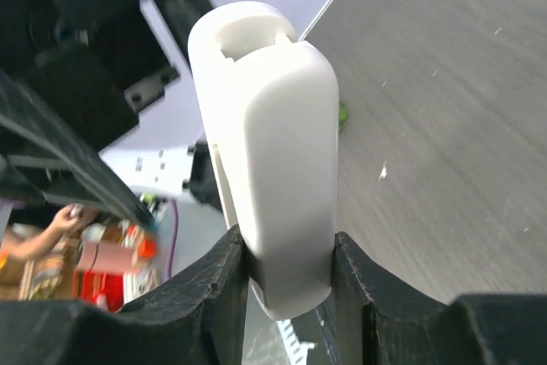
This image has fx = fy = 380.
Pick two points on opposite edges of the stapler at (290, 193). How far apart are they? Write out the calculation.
True size ~ 9.9 cm
Endpoints: (247, 1), (316, 305)
Apparent size = sqrt((316 - 247)**2 + (305 - 1)**2) = 312 px
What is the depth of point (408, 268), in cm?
38.7
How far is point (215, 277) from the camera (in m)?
0.093
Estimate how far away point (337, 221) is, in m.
0.475
